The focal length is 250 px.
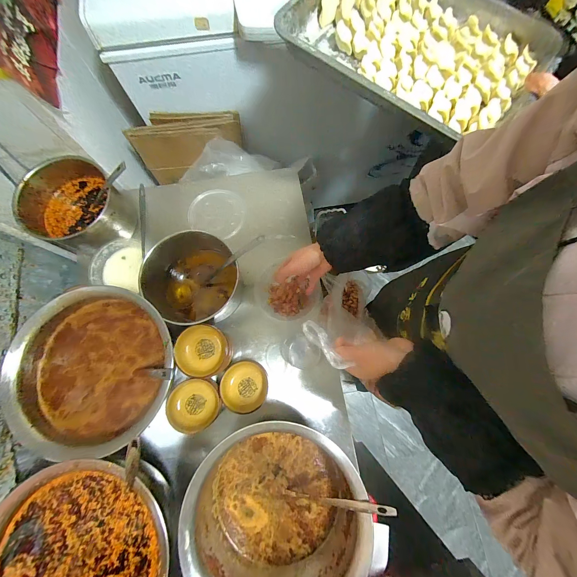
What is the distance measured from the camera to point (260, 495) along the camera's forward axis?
48.1 cm

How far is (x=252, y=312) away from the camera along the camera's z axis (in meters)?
0.709

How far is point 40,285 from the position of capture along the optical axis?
55.4 cm

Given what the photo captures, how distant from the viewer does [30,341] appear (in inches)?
17.11

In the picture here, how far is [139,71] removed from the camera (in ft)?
1.910

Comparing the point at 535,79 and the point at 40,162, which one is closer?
the point at 535,79

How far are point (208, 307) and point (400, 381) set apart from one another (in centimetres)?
44.8

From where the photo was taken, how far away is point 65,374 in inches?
19.35

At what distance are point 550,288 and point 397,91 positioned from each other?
36.0 centimetres

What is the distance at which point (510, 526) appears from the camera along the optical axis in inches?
9.42

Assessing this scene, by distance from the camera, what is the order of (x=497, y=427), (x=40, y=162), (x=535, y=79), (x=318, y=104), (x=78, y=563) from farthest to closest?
(x=318, y=104) → (x=40, y=162) → (x=78, y=563) → (x=535, y=79) → (x=497, y=427)

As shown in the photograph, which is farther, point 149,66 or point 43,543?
point 149,66

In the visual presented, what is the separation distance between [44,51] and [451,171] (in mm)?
758

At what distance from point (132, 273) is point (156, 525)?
1.601 feet

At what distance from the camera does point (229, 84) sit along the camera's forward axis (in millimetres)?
656

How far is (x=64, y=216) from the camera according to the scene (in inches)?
23.46

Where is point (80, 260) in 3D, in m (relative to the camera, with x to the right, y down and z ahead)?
(-0.534, -0.071, 0.645)

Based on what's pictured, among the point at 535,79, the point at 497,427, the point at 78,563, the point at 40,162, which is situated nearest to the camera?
the point at 497,427

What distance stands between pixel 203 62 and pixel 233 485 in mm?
918

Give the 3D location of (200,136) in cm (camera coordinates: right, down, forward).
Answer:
(-24.4, -41.9, 69.4)

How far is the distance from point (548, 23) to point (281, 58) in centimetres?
49.7

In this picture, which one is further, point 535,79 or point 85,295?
point 85,295

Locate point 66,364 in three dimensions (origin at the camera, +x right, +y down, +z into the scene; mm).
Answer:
(-438, 150, 495)
